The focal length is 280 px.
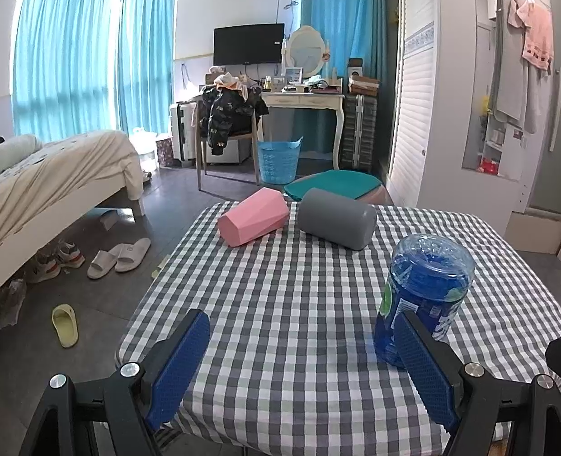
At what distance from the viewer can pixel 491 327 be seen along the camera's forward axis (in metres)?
0.242

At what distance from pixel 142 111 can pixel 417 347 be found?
380.1cm

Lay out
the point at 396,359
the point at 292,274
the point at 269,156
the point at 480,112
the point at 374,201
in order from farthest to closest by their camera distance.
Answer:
the point at 269,156, the point at 480,112, the point at 374,201, the point at 292,274, the point at 396,359

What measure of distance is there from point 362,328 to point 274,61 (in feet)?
9.153

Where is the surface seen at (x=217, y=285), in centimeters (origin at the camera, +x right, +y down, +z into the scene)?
(-7.8, 7.0, 33.1)

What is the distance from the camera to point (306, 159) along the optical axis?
2.761 metres

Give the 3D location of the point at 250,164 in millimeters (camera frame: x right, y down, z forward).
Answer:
(-293, -609, 2648)

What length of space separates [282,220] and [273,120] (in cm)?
248.1

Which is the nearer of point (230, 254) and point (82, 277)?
point (230, 254)

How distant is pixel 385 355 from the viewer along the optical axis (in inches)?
8.82

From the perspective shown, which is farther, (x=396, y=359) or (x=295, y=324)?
(x=295, y=324)

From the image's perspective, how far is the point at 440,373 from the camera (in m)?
0.064

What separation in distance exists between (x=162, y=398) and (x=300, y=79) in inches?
107.03

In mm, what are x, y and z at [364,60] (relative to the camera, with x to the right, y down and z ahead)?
(783, -1644, 2282)

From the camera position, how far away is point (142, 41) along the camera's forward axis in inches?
103.01

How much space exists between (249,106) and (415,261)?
6.050 feet

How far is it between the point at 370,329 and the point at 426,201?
1.204 metres

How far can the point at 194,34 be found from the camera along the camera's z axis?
246.3cm

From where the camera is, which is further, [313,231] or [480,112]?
[480,112]

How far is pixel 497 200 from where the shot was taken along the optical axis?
3.791ft

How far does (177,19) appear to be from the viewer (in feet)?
7.888

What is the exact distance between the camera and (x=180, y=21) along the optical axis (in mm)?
2412

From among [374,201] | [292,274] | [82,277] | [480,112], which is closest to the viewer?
[292,274]
